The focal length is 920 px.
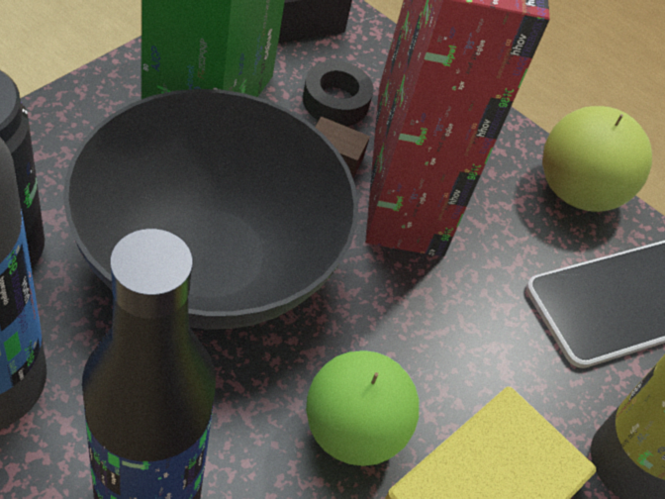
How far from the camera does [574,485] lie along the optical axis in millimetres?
549

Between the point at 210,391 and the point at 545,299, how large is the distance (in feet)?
1.026

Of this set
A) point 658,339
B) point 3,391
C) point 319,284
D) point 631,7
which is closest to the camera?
point 3,391

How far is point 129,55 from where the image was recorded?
739 millimetres

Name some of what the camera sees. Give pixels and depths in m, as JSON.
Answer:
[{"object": "bottle", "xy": [148, 378], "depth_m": 0.384}, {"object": "bowl", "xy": [218, 198], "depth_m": 0.660}, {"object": "phone", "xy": [628, 299], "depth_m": 0.664}]

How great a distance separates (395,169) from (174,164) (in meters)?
0.160

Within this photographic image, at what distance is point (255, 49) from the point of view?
674 mm

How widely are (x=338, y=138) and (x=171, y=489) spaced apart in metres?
0.320

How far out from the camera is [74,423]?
0.549 meters

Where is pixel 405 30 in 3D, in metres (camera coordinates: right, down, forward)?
(0.051, -0.153, 0.646)

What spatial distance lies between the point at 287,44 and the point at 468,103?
27.2 centimetres

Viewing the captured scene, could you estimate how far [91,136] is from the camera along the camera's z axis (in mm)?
594

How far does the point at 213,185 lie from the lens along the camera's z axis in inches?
26.03

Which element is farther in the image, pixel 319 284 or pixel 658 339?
pixel 658 339

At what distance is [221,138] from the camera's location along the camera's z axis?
2.150 ft

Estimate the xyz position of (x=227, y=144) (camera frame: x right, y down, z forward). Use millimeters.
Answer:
(-75, -75, 657)

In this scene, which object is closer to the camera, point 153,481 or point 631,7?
point 153,481

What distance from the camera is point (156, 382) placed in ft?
1.268
